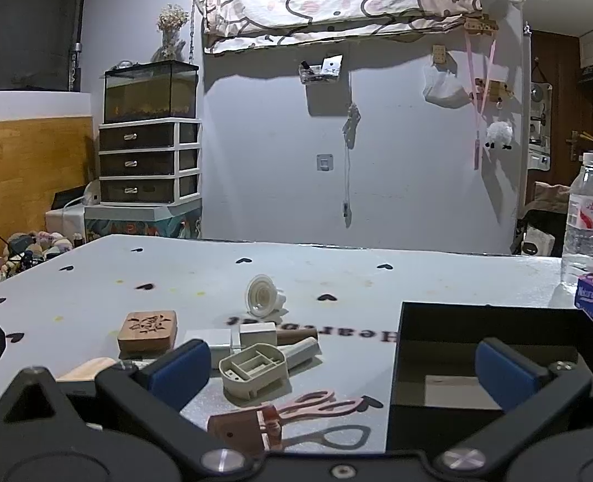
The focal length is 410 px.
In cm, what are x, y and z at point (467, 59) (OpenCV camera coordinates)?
(53.2, -58.6, 114.5)

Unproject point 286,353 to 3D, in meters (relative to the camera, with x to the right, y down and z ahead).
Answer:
(-0.011, 0.112, 0.403)

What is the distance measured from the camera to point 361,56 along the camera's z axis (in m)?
1.249

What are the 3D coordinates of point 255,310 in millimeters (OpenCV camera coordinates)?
(-55, 90, 530)

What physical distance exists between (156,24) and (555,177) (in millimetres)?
3105

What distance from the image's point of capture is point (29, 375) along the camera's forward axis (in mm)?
76

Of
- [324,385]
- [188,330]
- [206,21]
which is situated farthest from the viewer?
[206,21]

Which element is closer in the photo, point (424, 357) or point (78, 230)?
point (424, 357)

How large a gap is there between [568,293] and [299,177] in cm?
101.1

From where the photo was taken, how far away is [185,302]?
578 millimetres

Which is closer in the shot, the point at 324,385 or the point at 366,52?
the point at 324,385

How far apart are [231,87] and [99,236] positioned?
70.1 centimetres

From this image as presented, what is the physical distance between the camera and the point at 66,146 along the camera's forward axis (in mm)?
1448

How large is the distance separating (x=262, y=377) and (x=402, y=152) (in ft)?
3.571

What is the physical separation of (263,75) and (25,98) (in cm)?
91.0

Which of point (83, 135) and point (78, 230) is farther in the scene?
point (83, 135)

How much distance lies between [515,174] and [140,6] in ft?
5.158

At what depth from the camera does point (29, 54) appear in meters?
1.255

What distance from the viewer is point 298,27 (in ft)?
4.069

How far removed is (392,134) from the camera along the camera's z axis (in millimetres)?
1293

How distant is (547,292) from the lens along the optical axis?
0.560 meters

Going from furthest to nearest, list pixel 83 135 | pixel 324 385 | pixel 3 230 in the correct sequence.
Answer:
1. pixel 83 135
2. pixel 3 230
3. pixel 324 385

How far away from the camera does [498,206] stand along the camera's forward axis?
1.247m
